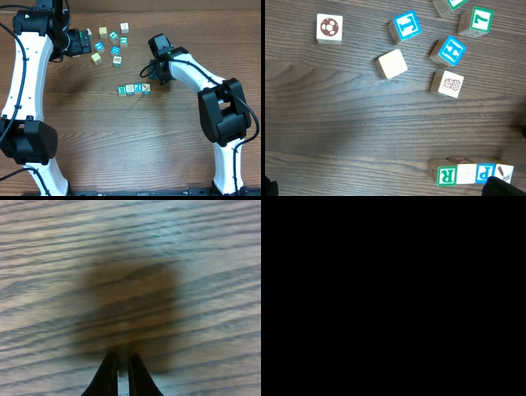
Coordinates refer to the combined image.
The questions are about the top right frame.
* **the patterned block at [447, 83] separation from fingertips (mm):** 224
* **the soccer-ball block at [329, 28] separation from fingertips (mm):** 212
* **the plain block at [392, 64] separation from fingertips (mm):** 197
